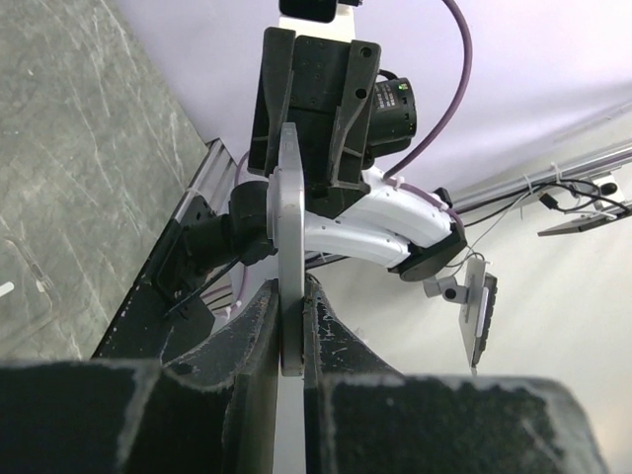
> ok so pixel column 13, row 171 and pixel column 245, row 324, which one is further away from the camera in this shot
Pixel column 13, row 171, it's more distant.
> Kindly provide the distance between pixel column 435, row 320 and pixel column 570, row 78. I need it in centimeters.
It comes to 76.2 cm.
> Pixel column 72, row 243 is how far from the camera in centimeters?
I'd estimate 39.0 cm.
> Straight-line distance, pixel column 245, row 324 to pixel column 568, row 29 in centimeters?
My estimate is 78.5 cm.
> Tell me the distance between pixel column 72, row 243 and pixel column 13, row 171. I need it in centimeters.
~7.7 cm
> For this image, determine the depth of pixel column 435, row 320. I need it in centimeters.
It's roughly 127.6 cm from the lens.
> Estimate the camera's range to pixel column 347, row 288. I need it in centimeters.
Close to 119.9 cm.
